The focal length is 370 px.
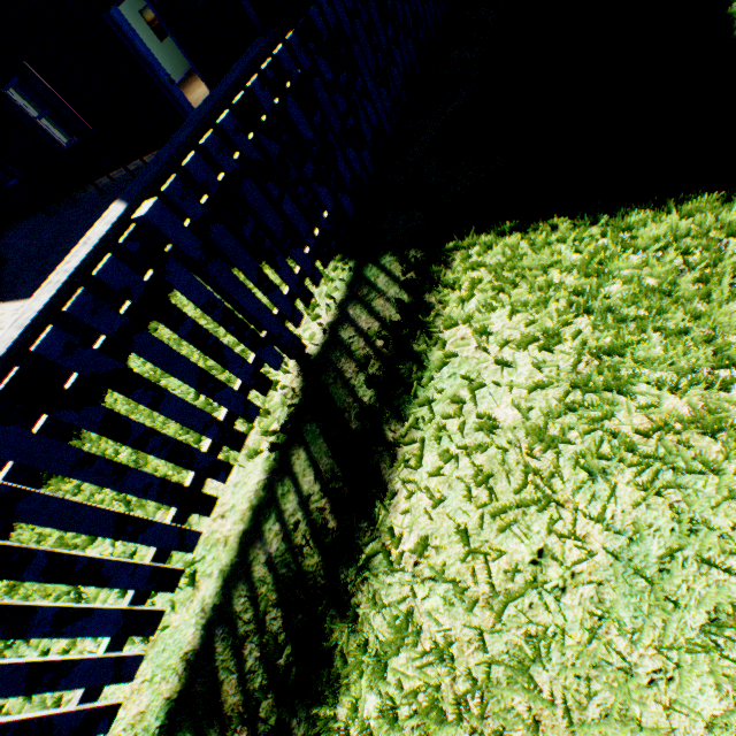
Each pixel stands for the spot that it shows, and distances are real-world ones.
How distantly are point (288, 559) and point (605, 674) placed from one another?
1494 mm

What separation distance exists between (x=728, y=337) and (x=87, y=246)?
18.6 feet

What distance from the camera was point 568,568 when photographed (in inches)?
58.2

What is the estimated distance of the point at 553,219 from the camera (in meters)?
2.48

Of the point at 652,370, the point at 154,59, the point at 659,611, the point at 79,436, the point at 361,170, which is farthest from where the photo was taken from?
the point at 154,59

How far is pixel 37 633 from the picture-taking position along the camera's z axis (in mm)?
1562

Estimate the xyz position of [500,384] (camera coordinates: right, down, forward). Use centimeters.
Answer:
(73, 9, 203)

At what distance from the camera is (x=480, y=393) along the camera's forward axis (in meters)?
2.06

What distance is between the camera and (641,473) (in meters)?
1.54

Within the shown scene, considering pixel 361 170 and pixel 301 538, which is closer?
pixel 301 538

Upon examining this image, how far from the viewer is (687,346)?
172cm

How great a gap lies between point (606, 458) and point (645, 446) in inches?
6.5

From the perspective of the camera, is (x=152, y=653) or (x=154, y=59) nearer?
(x=152, y=653)

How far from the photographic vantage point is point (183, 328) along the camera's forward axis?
2.05 meters

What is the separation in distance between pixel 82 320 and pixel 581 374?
7.83 ft

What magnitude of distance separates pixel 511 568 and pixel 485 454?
494 mm

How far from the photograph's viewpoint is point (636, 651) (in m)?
1.29

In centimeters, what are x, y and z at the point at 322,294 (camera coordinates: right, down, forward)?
(-40, -64, 320)

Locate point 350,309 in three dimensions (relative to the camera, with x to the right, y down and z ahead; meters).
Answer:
(-0.14, -0.46, 2.93)

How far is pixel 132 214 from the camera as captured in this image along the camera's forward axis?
15.2 ft

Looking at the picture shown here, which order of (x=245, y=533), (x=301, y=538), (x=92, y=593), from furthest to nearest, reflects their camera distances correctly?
1. (x=92, y=593)
2. (x=245, y=533)
3. (x=301, y=538)

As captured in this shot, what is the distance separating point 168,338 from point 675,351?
4145mm

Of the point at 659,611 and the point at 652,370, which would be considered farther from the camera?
the point at 652,370
